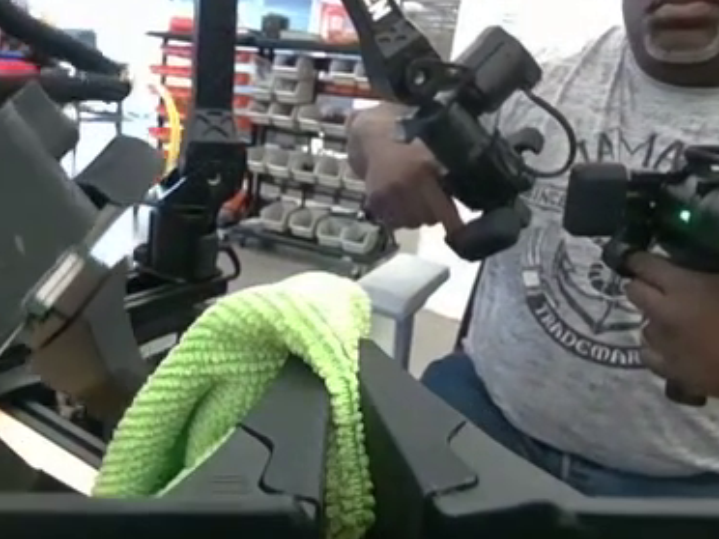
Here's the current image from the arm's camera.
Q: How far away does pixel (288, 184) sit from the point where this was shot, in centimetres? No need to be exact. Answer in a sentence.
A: In this image, the depth of pixel (288, 184) is roughly 400 cm.
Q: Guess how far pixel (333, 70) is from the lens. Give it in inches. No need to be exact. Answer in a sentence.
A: The camera sees pixel (333, 70) at a depth of 157 in.
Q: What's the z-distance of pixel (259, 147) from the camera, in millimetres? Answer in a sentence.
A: Pixel (259, 147) lies at roughly 3991 mm from the camera.
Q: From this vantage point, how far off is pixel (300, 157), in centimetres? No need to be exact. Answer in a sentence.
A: From where the picture was taken, pixel (300, 157) is about 397 cm away.
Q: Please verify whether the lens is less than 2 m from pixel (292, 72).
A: No
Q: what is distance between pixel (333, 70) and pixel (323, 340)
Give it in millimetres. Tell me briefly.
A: Straight-line distance, pixel (333, 70) to pixel (323, 340): 4112 mm.
